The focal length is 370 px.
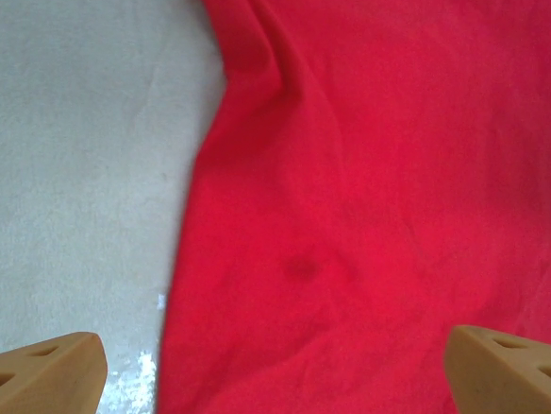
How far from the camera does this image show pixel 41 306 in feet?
0.504

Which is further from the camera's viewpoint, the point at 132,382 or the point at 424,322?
the point at 424,322

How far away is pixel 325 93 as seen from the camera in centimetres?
20.8

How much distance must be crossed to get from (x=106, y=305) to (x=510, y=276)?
30.3cm

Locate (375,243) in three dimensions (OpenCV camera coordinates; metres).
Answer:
(0.062, 0.023, 0.229)

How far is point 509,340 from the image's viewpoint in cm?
8.2

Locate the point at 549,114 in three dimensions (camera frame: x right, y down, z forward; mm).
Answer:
(230, -77, 310)

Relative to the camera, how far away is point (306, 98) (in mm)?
187

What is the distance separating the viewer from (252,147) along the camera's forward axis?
7.25 inches

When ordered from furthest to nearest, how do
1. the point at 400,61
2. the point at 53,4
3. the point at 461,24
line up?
1. the point at 461,24
2. the point at 400,61
3. the point at 53,4

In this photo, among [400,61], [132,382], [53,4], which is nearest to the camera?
[53,4]

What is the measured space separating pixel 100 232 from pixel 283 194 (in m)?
0.091

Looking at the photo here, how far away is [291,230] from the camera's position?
0.200 meters

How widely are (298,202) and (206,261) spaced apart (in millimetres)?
58

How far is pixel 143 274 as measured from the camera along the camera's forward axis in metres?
0.172

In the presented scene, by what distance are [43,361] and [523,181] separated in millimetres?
343

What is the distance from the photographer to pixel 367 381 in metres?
0.237

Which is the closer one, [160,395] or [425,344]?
[160,395]

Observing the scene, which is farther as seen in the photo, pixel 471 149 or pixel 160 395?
pixel 471 149

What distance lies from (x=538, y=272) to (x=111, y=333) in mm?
341

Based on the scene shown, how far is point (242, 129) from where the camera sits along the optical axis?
7.15 inches

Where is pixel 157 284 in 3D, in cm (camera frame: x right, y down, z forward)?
(-5.7, 3.7, 17.5)

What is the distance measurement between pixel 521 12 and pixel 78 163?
0.330m
